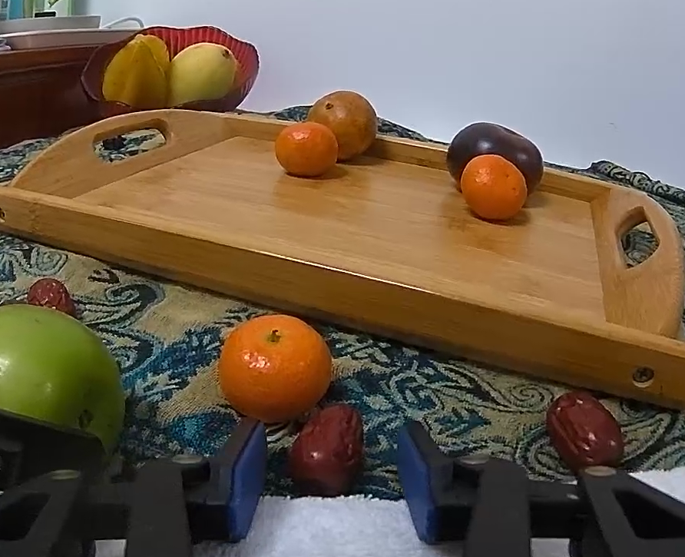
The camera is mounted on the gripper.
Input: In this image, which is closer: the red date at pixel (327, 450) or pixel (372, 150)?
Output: The red date at pixel (327, 450)
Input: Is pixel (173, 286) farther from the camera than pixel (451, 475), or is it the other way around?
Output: Pixel (173, 286)
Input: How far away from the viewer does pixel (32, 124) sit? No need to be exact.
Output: 25 in
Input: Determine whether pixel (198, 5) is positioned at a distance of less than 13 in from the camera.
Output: No
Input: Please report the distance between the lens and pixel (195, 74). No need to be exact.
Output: 23 in
